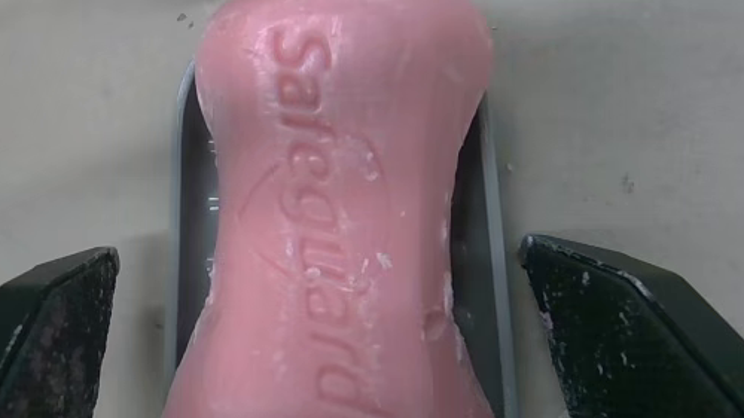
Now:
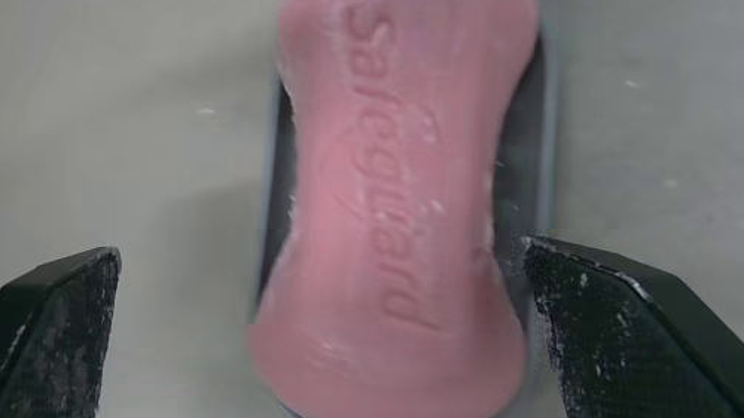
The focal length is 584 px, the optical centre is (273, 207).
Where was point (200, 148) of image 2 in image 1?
hidden
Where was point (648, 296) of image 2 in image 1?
on the gripper
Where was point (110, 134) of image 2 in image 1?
out of view
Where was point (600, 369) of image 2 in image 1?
on the gripper
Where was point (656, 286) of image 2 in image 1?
on the gripper
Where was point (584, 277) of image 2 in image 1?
on the gripper
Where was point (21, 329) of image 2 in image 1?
on the gripper
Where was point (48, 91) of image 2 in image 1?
out of view
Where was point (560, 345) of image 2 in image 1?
on the gripper
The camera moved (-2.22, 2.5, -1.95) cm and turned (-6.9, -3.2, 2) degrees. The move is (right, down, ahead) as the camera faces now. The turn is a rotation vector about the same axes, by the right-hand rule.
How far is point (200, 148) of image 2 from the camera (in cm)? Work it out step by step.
Match in image 1: hidden, so can't triangulate
Depth by eye ≈ 13.1 cm
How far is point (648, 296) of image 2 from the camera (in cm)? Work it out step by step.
Match in image 1: it moves with the camera, so can't triangulate
Depth by eye ≈ 6.9 cm
